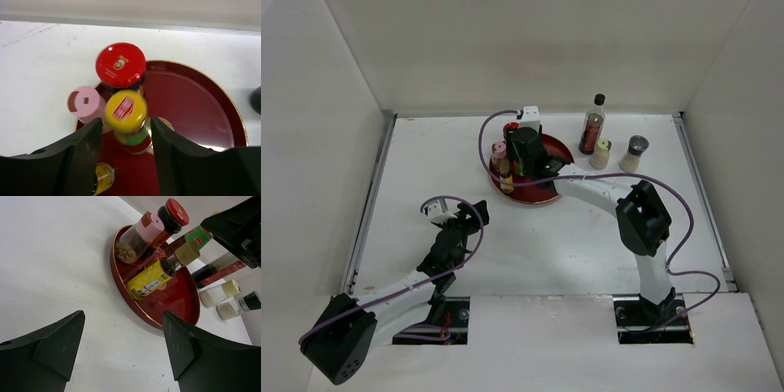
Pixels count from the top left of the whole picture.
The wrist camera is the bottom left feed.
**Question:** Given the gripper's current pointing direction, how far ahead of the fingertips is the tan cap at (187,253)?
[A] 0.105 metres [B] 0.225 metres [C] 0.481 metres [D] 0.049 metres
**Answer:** A

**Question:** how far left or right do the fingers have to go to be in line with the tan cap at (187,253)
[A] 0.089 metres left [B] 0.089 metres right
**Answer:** B

